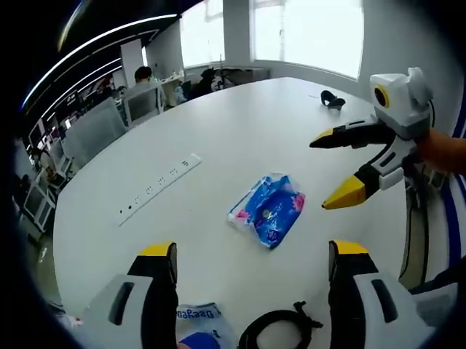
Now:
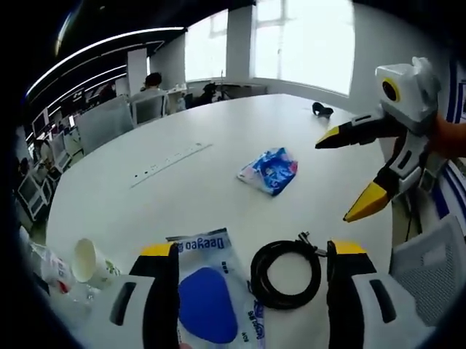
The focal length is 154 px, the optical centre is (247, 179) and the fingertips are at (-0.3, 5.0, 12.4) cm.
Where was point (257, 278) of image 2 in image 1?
[247, 342]
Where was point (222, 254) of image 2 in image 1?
[213, 322]
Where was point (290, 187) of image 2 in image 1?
[292, 231]
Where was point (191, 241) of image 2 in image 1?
[181, 310]
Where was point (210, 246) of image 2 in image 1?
[200, 316]
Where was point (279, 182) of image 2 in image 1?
[278, 232]
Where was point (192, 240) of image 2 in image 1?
[182, 310]
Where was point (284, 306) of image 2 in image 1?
out of view
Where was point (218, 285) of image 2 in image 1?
[211, 346]
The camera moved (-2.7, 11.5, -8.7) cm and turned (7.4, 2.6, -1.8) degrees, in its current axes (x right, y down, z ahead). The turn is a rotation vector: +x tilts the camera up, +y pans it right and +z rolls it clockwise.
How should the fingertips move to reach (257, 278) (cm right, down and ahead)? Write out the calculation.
In image 1: (247, 342)
Lens distortion: too large to triangulate
Depth by eye ≈ 16.8 cm
Right of the camera ≈ 1.2 cm
Down from the camera ≈ 12.7 cm
Offset = (right, down, depth) - fingertips = (1.2, 12.7, 16.8) - (-0.3, 5.0, 12.4) = (1.5, 7.7, 4.4) cm
Would the fingertips close on that exact spot? no
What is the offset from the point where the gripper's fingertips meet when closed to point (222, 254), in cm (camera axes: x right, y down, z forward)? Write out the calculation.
In image 1: (213, 322)
Lens distortion: too large to triangulate
Depth by eye ≈ 20.0 cm
Right of the camera ≈ -3.6 cm
Down from the camera ≈ 10.7 cm
Offset = (right, down, depth) - fingertips = (-3.6, 10.7, 20.0) - (-0.3, 5.0, 12.4) = (-3.3, 5.7, 7.6) cm
Would the fingertips close on that exact spot? no
